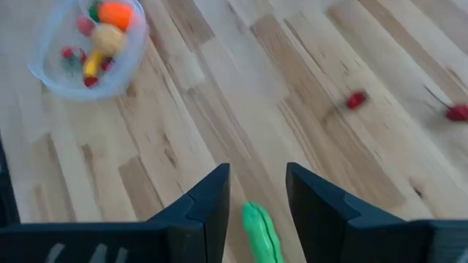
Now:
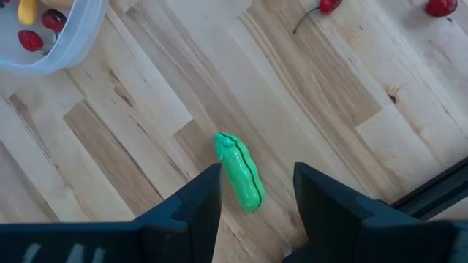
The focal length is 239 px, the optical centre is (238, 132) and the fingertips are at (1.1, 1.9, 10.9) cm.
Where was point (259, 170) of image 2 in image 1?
[281, 247]
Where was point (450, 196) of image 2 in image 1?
out of view
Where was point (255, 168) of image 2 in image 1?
[278, 243]
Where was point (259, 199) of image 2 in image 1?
out of view
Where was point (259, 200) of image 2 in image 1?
out of view
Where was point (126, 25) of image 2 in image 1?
[185, 101]
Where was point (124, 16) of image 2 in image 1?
[184, 94]
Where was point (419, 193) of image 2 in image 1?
out of view
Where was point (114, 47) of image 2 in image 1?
[171, 117]
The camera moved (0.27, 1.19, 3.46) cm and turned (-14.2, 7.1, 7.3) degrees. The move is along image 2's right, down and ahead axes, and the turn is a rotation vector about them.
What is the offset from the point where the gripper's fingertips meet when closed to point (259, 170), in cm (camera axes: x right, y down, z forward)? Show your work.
In image 1: (281, 247)
Lens distortion: small
Corrected for the turn = (281, 247) rotated by (14.2, -7.1, -7.3) degrees = (258, 176)
Disparity in y = 176 - 170 = 6 px, too small to triangulate
Depth by eye: about 26.5 cm
Right of the camera = (x - centre x) * depth / focal length = (259 - 238) * 26.5 / 239 = 2.3 cm
Down from the camera = (y - centre y) * depth / focal length = (170 - 132) * 26.5 / 239 = 4.2 cm
From the fingertips = (right, down, depth) - fingertips = (2.3, 4.2, 26.5) - (1.1, 1.9, 10.9) = (1.2, 2.3, 15.6) cm
Between the fingers? no
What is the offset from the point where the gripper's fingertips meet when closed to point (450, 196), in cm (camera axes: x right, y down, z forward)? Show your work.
In image 1: out of view, so can't triangulate
Depth by eye: about 23.3 cm
Right of the camera: about 21.0 cm
Down from the camera: about 6.3 cm
From the fingertips = (right, down, depth) - fingertips = (21.0, 6.3, 23.3) - (1.1, 1.9, 10.9) = (19.9, 4.4, 12.4) cm
Between the fingers? no
